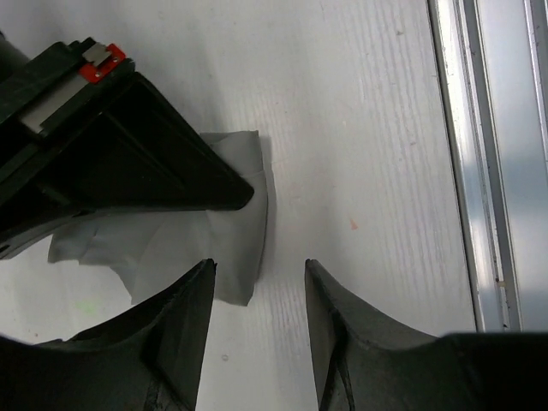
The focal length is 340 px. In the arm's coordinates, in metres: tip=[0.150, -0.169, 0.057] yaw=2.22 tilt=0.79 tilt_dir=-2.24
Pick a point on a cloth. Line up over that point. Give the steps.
Cloth: pixel (151, 248)
Spot straight below the gripper: (284, 243)
Error right in the picture ≈ -0.087 m
Error up in the picture ≈ -0.008 m
Picture right, in the arm's axes = (cos(yaw), sin(yaw)) = (cos(2.22), sin(2.22)) = (-0.605, 0.797)
Picture up, in the arm's axes = (-sin(yaw), cos(yaw)) = (-0.797, -0.605)
Move = error right × picture right + error up × picture up = -0.087 × (-0.605, 0.797) + (-0.008) × (-0.797, -0.605) = (0.059, -0.064) m
Target = tip + move = (0.150, -0.169) + (0.059, -0.064) = (0.209, -0.233) m
Length of the move = √(0.059² + (-0.064)²) = 0.087 m
Lined up before moving (within 0.02 m)? 0.087 ≥ 0.02, so no
